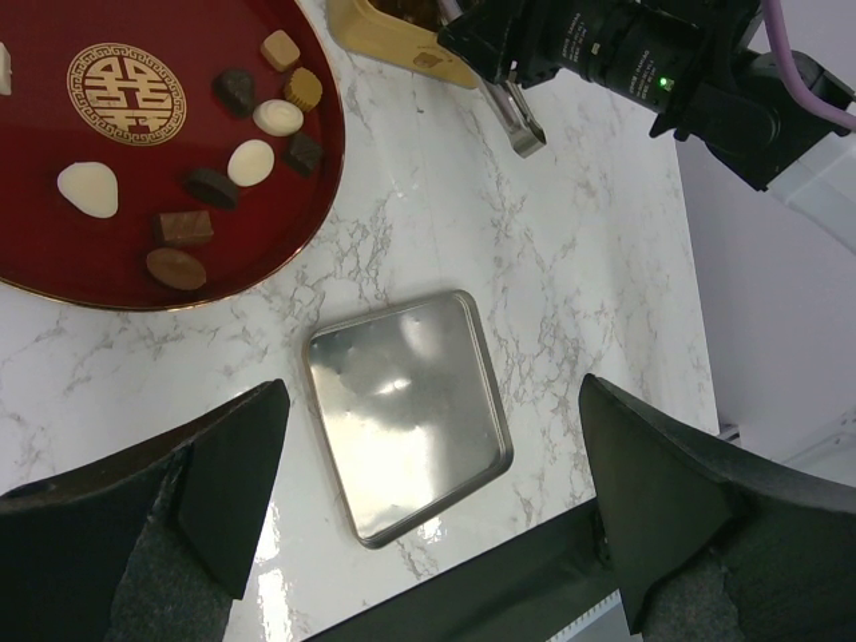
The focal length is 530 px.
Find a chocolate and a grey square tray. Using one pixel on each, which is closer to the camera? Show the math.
Chocolate: pixel (177, 228), depth ~ 34.7 cm
Grey square tray: pixel (403, 380), depth ~ 46.5 cm
Depths: 34.7 < 46.5
Answer: chocolate
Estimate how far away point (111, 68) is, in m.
0.347
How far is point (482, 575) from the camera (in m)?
0.494
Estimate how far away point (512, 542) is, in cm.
52.5
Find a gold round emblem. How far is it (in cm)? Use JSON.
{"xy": [123, 90], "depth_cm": 35.0}
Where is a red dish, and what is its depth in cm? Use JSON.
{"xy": [67, 254], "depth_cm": 32.0}
